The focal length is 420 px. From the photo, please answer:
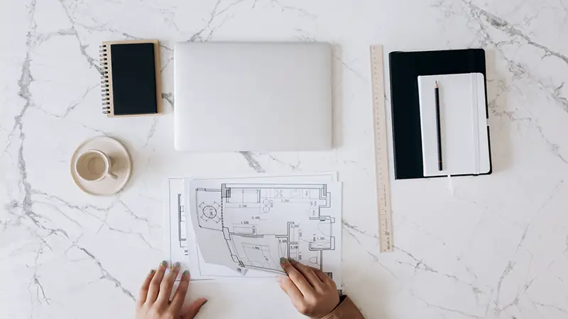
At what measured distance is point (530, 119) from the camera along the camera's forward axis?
0.97 meters

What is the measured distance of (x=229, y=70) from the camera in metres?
0.91

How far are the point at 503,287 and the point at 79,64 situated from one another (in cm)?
111

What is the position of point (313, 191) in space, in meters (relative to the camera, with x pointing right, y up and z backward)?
(0.07, -0.07, -0.96)

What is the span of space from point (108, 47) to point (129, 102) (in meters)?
0.13

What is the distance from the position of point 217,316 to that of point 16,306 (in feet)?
1.54

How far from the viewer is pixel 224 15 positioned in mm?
952

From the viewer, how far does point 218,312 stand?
0.97 metres

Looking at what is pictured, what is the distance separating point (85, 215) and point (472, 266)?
0.91 m

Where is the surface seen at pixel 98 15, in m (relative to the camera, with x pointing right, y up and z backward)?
(-0.43, 0.33, -0.95)

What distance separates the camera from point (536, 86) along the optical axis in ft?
3.20

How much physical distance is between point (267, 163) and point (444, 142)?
40cm

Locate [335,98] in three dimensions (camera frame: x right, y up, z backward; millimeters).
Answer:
(119, 140, -959)

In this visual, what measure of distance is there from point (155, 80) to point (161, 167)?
199 mm

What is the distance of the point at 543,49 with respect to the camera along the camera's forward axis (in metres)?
0.97

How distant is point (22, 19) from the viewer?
3.13 ft

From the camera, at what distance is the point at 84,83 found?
3.14 feet

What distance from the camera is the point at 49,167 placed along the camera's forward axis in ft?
3.16
